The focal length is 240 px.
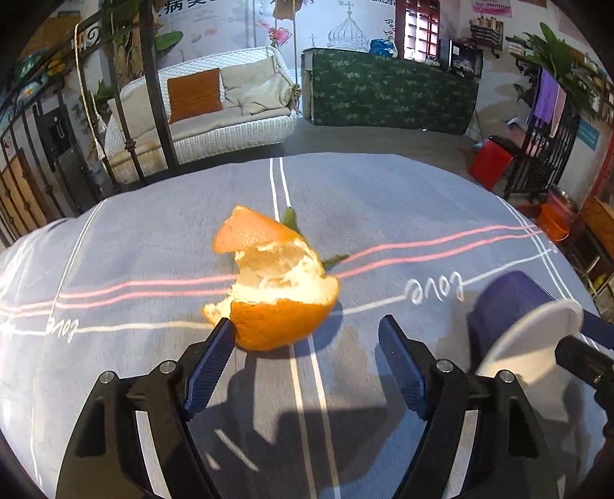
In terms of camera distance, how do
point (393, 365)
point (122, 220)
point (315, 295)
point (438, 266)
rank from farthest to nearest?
point (122, 220)
point (438, 266)
point (315, 295)
point (393, 365)

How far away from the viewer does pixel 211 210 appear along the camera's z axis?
0.775ft

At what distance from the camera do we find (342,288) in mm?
171

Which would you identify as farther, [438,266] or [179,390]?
[438,266]

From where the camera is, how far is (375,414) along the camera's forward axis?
0.365 feet

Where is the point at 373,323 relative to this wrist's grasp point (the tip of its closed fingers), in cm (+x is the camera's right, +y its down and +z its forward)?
(4.5, 0.9, 2.2)

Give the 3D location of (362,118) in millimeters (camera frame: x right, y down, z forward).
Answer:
(490, -1267, 1836)

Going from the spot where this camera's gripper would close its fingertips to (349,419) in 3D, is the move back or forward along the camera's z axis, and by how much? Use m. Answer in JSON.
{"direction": "back", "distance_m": 0.020}

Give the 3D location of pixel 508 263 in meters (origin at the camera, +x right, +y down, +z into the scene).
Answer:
(0.204, 0.005, 0.178)

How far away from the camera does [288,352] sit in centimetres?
14.0

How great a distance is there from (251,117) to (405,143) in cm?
125.8

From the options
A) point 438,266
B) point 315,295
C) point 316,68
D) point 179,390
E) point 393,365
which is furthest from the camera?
point 316,68

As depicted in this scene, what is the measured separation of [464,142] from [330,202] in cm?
257.0

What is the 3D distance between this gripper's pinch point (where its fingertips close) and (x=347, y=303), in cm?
4.3

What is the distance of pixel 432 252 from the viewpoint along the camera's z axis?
18.9 cm

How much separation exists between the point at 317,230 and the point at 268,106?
114.0 cm

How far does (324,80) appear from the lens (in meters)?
1.556

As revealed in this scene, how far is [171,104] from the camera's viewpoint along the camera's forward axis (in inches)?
44.32

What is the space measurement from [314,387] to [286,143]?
5.696 ft

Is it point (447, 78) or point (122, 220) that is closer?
point (122, 220)

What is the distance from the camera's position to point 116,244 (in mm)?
206

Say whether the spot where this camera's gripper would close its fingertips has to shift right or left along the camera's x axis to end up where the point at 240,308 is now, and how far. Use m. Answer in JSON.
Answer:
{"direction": "left", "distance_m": 0.034}

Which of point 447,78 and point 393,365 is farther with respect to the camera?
point 447,78

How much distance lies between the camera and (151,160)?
94.4 centimetres

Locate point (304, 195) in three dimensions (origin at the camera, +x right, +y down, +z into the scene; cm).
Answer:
(-0.5, -6.7, 24.4)

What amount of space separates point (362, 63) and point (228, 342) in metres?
2.223

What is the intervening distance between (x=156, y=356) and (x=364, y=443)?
14.5 cm
